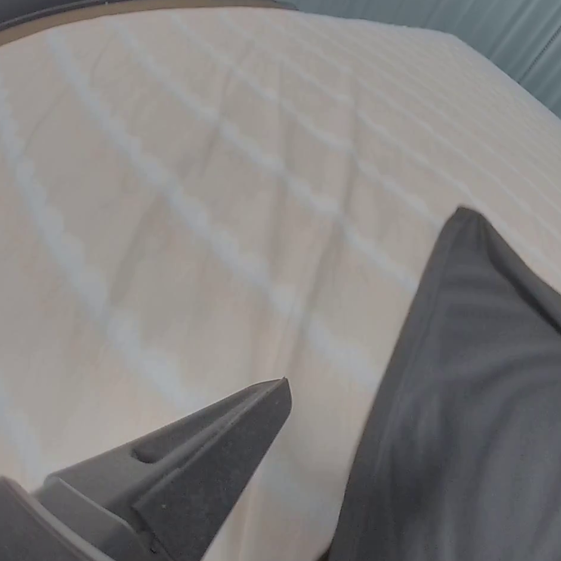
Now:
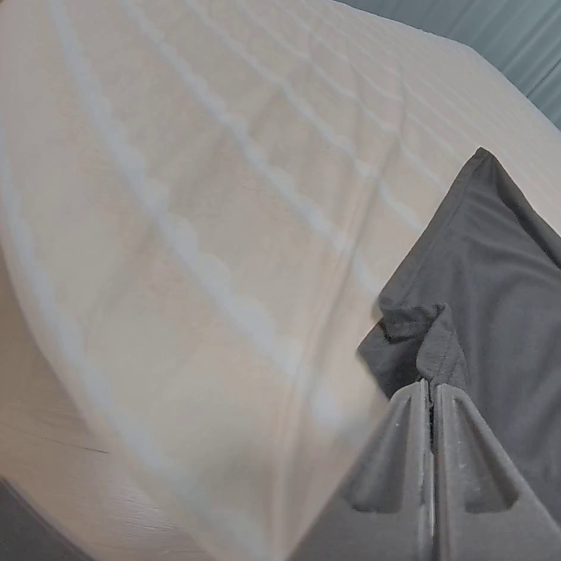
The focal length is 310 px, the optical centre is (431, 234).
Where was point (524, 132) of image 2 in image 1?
[520, 136]
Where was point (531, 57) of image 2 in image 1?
[522, 37]
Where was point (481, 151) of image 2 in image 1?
[462, 209]
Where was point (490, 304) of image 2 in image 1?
[476, 465]
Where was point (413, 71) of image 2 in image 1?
[375, 89]
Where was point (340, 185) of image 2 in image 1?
[247, 348]
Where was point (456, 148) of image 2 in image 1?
[430, 203]
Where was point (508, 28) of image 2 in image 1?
[493, 9]
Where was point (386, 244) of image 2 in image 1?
[321, 430]
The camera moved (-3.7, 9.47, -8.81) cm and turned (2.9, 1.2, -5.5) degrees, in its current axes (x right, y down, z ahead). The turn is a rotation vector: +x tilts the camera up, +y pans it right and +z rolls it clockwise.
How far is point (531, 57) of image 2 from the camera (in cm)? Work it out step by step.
Same point in image 1: (522, 37)
Lens distortion: too large to triangulate
Depth: about 140.2 cm
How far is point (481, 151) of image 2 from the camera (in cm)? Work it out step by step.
Same point in image 1: (462, 209)
Lens distortion: small
Without the rotation = (462, 209) rotated by (-2.9, -1.2, 5.5) degrees = (457, 228)
Disparity in y = 228 - 151 = 77 px
Pixels from centre = 228 - 234 = -6 px
Depth = (focal length * move down - pixels from centre * move ahead) / disparity = (310 * 9.47 - (-6) * (-8.81)) / 77 = (2935.7 - 52.86) / 77 = 2882.84 / 77 = 37.4 cm
